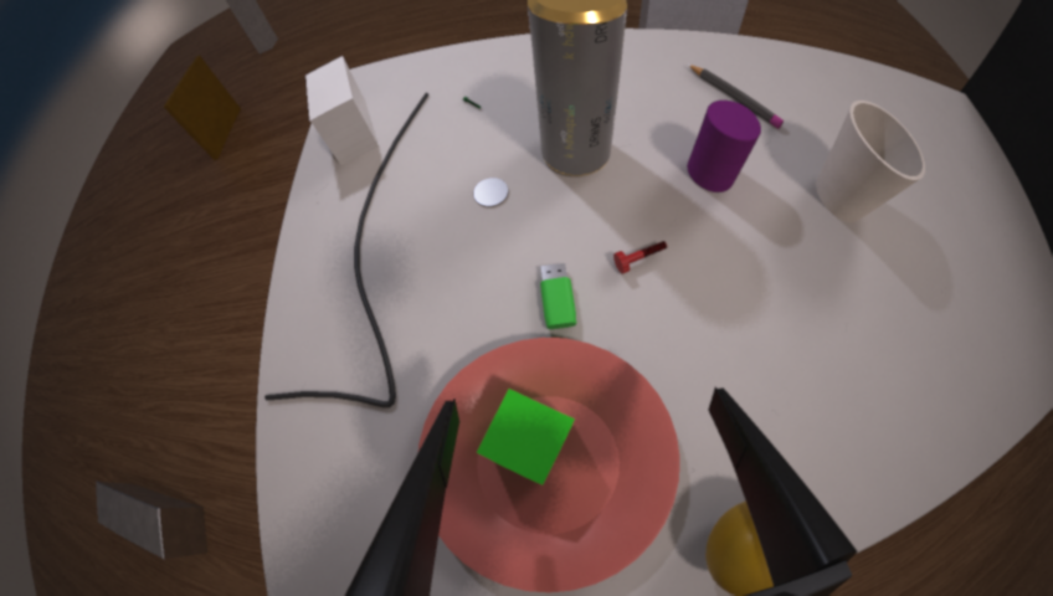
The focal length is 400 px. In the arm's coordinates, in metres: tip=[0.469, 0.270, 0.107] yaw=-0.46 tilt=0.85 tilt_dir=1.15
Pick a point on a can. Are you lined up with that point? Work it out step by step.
Can: pixel (576, 80)
Where the gripper would land, going straight down: (580, 418)
Error right in the picture ≈ 0.008 m
Error up in the picture ≈ 0.168 m
Picture right, in the arm's axes = (cos(yaw), sin(yaw)) = (cos(-0.46), sin(-0.46)) = (0.896, -0.444)
Picture up, in the arm's axes = (-sin(yaw), cos(yaw)) = (0.444, 0.896)
Move = error right × picture right + error up × picture up = 0.008 × (0.896, -0.444) + 0.168 × (0.444, 0.896) = (0.082, 0.147) m
New position = tip + move = (0.469, 0.270) + (0.082, 0.147) = (0.551, 0.417) m
Length of the move = √(0.082² + 0.147²) = 0.168 m
Lined up (within 0.02 m)? 0.168 ≥ 0.02, so no
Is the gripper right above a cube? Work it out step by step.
Cube: pixel (525, 436)
Where the gripper would land, going straight down: (580, 418)
Error right in the picture ≈ -0.028 m
Error up in the picture ≈ -0.009 m
Picture right, in the arm's axes = (cos(yaw), sin(yaw)) = (cos(-0.46), sin(-0.46)) = (0.896, -0.444)
Picture up, in the arm's axes = (-sin(yaw), cos(yaw)) = (0.444, 0.896)
Move = error right × picture right + error up × picture up = -0.028 × (0.896, -0.444) + (-0.009) × (0.444, 0.896) = (-0.029, 0.004) m
New position = tip + move = (0.469, 0.270) + (-0.029, 0.004) = (0.440, 0.274) m
Length of the move = √((-0.029)² + 0.004²) = 0.029 m
Lined up (within 0.02 m)? 0.029 ≥ 0.02, so no
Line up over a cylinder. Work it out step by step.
Cylinder: pixel (723, 145)
Where the gripper would land, going straight down: (580, 418)
Error right in the picture ≈ 0.104 m
Error up in the picture ≈ 0.157 m
Picture right, in the arm's axes = (cos(yaw), sin(yaw)) = (cos(-0.46), sin(-0.46)) = (0.896, -0.444)
Picture up, in the arm's axes = (-sin(yaw), cos(yaw)) = (0.444, 0.896)
Move = error right × picture right + error up × picture up = 0.104 × (0.896, -0.444) + 0.157 × (0.444, 0.896) = (0.163, 0.094) m
New position = tip + move = (0.469, 0.270) + (0.163, 0.094) = (0.632, 0.364) m
Length of the move = √(0.163² + 0.094²) = 0.188 m
Lined up before moving (within 0.02 m)? 0.188 ≥ 0.02, so no
